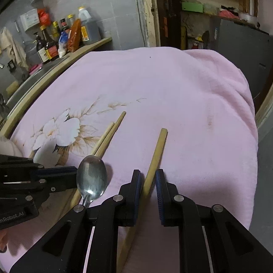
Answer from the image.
- What's the distance to point (95, 103) from the camera position?
- 19.5cm
- Tell me how far into the scene the lone chopstick @ (157, 151) sits, measured from the camera.
- 12.8cm
- So how far away from us is point (105, 116) in this picture?
- 17.6cm
- What's the z-distance of point (79, 169) from the camera?
- 11.8cm
- What is the depth value of point (75, 99)?
- 21.6cm
- I want the depth gap: how far behind point (183, 76) is point (84, 46)?
- 35.3cm
